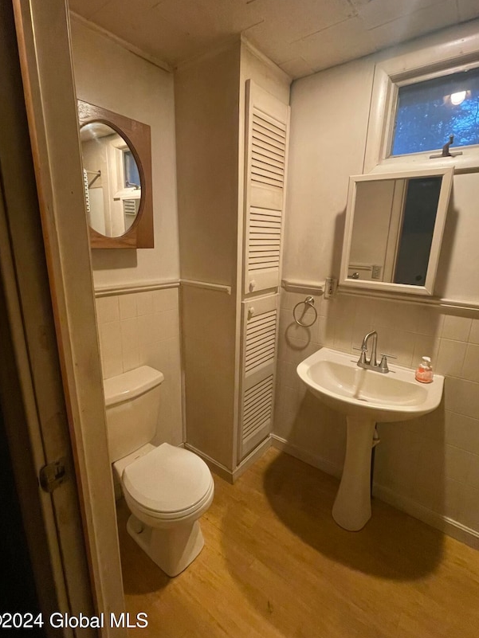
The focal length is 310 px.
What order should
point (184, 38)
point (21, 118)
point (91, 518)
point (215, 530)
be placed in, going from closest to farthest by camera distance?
point (21, 118), point (91, 518), point (184, 38), point (215, 530)

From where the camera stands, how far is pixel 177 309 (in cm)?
183

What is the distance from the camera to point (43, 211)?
473mm

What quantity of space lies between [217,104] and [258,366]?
4.50 ft

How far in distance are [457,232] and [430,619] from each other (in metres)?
1.58

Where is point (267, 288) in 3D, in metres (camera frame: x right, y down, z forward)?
(0.16, -0.18, 1.76)

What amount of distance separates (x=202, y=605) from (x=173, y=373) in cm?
106

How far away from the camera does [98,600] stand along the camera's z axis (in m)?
0.69

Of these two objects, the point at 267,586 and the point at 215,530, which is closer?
the point at 267,586

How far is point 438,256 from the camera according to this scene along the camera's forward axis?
131 cm

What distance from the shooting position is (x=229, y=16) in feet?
3.76

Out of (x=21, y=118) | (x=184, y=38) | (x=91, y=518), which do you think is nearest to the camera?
(x=21, y=118)

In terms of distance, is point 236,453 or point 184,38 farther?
point 236,453

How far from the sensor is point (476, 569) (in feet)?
4.64

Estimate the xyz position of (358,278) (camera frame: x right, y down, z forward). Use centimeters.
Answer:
(60, -21, 154)

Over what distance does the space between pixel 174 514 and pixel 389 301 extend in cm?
135

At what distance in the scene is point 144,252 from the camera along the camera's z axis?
1598 millimetres

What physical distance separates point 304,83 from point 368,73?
0.33 metres

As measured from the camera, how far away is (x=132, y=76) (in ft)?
4.55

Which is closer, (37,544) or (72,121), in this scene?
(72,121)

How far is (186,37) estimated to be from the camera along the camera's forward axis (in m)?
1.28

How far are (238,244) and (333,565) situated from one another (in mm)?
1549

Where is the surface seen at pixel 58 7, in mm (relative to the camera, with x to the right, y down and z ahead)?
(-274, -472, 452)
